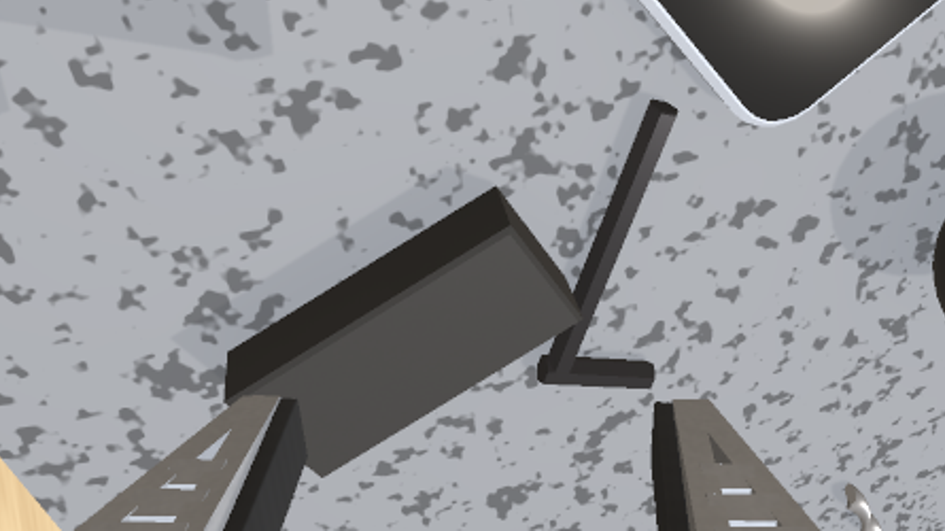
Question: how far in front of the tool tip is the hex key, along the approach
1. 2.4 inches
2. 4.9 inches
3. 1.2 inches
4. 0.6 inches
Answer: 1

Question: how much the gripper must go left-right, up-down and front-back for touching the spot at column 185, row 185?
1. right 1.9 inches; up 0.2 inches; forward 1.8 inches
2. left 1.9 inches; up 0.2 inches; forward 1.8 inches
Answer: 2

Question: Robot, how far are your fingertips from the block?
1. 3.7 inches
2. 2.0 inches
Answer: 2

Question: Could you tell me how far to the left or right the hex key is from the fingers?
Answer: right 0.6 inches

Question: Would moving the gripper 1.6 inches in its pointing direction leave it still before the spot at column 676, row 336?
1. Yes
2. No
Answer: 1

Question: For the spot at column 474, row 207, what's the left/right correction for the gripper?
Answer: left 0.3 inches

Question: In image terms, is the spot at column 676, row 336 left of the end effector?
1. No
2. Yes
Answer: 1

